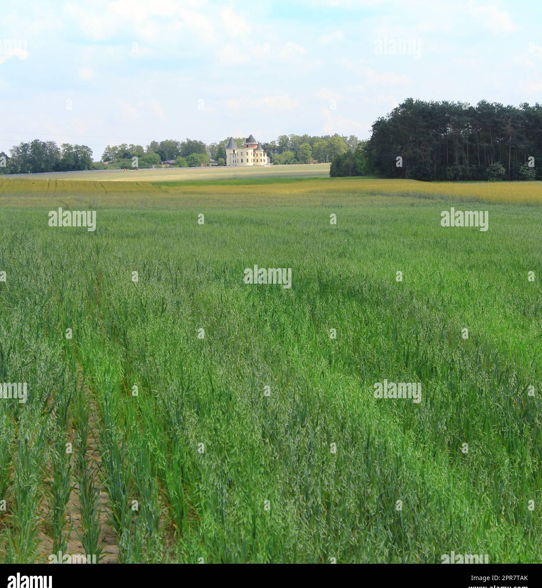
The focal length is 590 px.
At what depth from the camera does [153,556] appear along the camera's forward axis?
2643mm

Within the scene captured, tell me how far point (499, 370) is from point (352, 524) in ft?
9.33

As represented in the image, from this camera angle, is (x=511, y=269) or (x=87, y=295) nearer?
(x=87, y=295)

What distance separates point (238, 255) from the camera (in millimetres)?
12478

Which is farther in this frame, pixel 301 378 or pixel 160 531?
pixel 301 378

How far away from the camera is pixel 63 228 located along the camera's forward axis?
767 inches

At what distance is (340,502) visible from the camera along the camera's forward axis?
9.63ft

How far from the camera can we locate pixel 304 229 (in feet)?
62.0

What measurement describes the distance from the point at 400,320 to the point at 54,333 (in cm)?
389

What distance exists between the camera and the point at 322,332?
6.62 meters

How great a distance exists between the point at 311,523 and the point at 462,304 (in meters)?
5.68

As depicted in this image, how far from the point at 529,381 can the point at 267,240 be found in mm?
11216

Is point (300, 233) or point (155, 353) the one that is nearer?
point (155, 353)

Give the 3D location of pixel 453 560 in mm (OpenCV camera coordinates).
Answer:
(792, 1159, 2570)

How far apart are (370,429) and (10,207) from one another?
36.3m

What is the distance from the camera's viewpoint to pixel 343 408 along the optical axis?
4077 millimetres

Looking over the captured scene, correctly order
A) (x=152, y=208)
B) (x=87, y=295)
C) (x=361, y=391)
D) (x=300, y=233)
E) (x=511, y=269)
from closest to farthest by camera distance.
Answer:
1. (x=361, y=391)
2. (x=87, y=295)
3. (x=511, y=269)
4. (x=300, y=233)
5. (x=152, y=208)

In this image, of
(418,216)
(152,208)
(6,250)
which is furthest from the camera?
(152,208)

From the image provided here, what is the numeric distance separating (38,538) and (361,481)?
1.70 metres

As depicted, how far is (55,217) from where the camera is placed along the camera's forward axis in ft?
77.6

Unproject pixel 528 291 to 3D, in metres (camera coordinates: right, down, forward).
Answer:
(3.79, -0.04, 8.75)

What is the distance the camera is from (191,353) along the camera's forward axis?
5.35 meters

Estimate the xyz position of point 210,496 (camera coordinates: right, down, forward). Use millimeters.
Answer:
(-300, 997, 2915)
